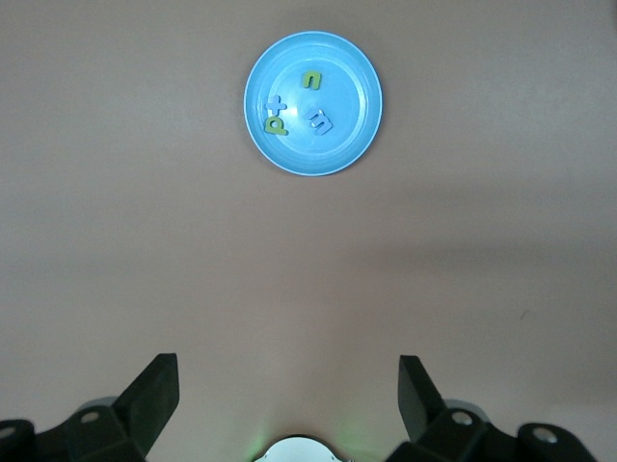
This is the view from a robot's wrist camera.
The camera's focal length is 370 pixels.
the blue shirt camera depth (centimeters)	not found
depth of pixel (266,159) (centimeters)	58.0
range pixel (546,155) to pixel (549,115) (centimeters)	5.8
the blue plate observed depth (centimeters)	55.1
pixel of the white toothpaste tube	not in frame
